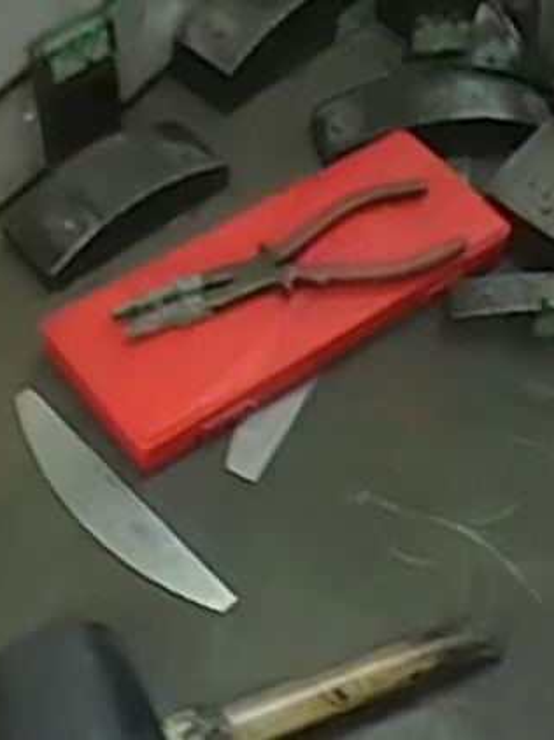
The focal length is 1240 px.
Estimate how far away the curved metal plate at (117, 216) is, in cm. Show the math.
Edge pixels: (17, 256), (199, 137)
True size ≈ 12.3 cm
Apparent size = √((199 − 17)² + (256 − 137)²) = 217 px
Distance = focal length × true size / apparent size = 1240 × 12.3 / 217 = 70.3 cm
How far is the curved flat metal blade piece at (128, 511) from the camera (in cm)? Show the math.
Edge pixels: (14, 396), (225, 613)
True size ≈ 14.9 cm
Apparent size = √((225 − 14)² + (613 − 396)²) = 303 px
Distance = focal length × true size / apparent size = 1240 × 14.9 / 303 = 61.0 cm
